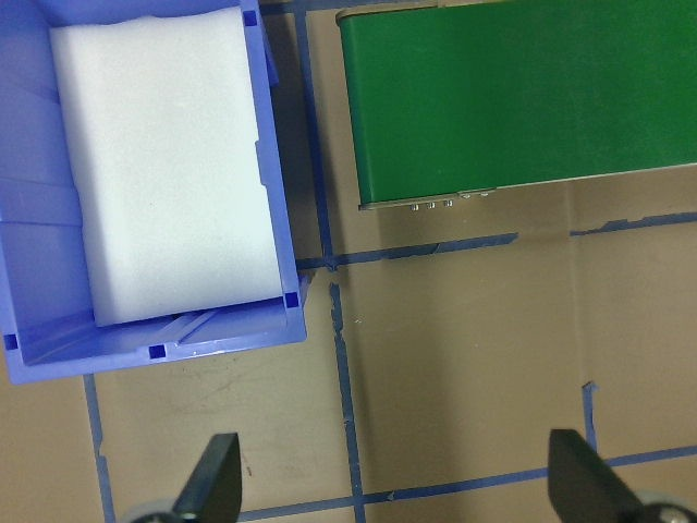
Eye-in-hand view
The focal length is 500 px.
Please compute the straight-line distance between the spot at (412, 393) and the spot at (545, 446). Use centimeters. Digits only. 14.3
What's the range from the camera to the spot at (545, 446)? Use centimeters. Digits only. 49.5
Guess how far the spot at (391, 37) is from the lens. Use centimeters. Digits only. 40.0
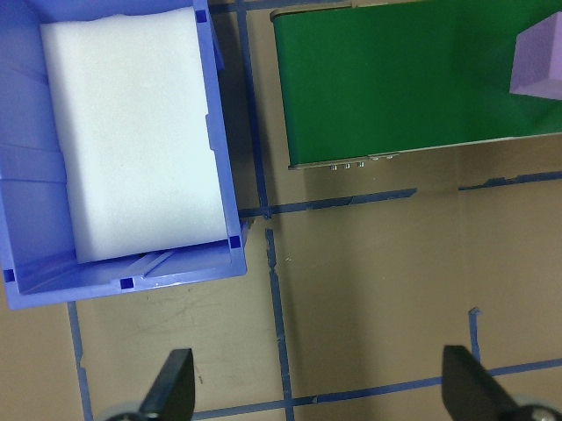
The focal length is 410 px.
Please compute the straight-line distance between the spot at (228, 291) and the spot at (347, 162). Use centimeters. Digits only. 20.6
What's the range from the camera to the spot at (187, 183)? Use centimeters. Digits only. 44.0
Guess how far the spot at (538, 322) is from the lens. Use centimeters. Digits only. 49.8
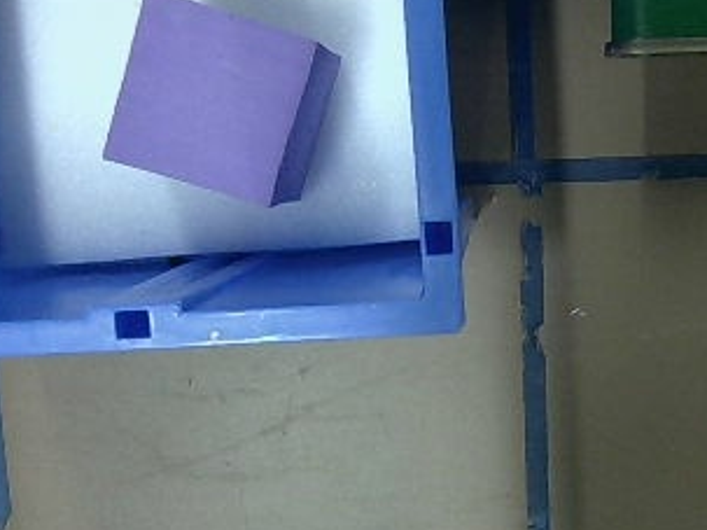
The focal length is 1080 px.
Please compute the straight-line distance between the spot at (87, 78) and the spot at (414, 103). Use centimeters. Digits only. 16.4
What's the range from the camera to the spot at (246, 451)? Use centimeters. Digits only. 48.2
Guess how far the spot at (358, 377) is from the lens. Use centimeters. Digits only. 47.1
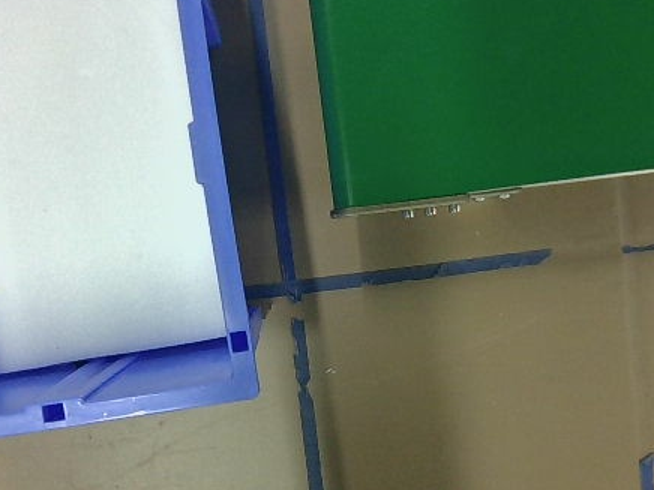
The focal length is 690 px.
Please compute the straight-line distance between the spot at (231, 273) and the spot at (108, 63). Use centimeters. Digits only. 17.7
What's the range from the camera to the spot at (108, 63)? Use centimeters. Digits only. 44.0
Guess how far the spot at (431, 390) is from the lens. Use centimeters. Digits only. 47.8
